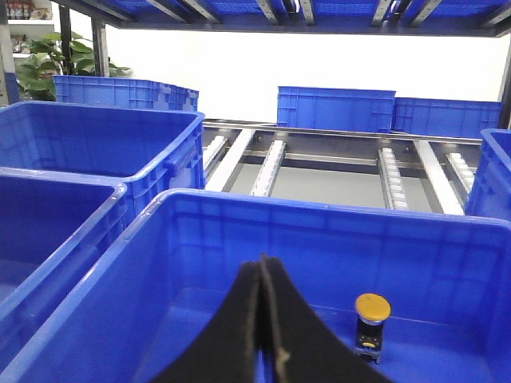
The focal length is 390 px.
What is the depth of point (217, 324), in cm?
8.0
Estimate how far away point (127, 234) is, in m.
0.425
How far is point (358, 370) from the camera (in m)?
0.063
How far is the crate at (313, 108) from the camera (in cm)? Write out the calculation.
Real size ≈ 41.3 cm
Opposite edges: (278, 106), (392, 112)
Size in the image = √((392 − 278)² + (112 − 106)²) = 114 px
Distance = focal length × real size ÷ size in the image = 390 × 41.3 ÷ 114 = 141.3 cm
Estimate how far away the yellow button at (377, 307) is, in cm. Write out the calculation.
Real size ≈ 3.8 cm
Opposite edges: (355, 307), (390, 307)
Size in the image = 390 − 355 = 35 px
Distance = focal length × real size ÷ size in the image = 390 × 3.8 ÷ 35 = 42.3 cm
